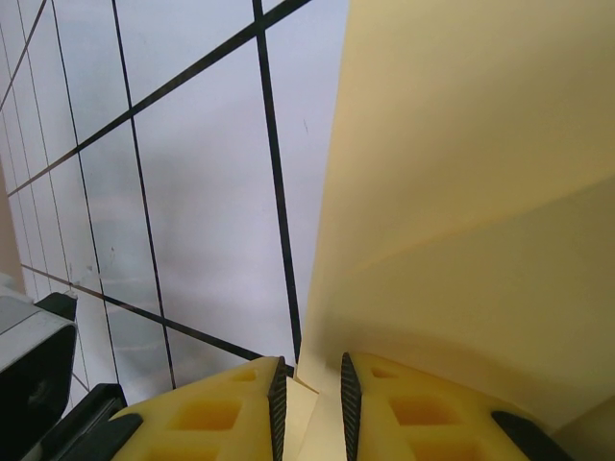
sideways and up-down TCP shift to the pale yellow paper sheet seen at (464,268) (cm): right by 2.8; up by 3.5
